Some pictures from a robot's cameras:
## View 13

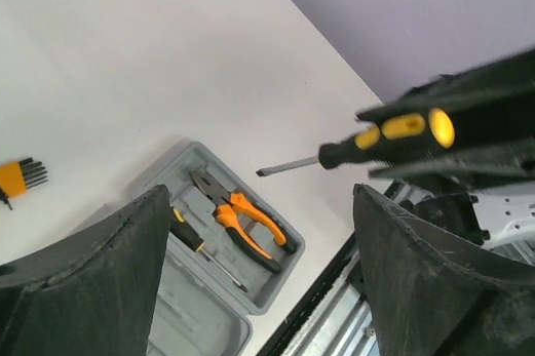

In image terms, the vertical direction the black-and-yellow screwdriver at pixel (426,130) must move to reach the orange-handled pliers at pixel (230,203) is down.
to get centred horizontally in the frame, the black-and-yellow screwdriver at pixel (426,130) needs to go left.
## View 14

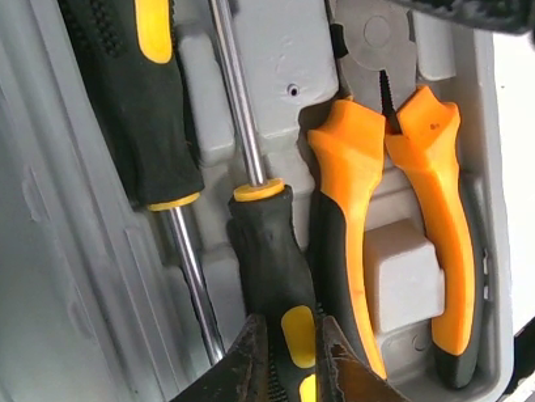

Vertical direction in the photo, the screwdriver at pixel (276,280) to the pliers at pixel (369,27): up.
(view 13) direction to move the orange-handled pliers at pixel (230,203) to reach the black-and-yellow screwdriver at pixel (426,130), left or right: right
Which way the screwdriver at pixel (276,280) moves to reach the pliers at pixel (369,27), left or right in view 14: right.
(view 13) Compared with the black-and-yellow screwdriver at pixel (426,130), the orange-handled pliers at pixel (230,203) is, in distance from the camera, farther.
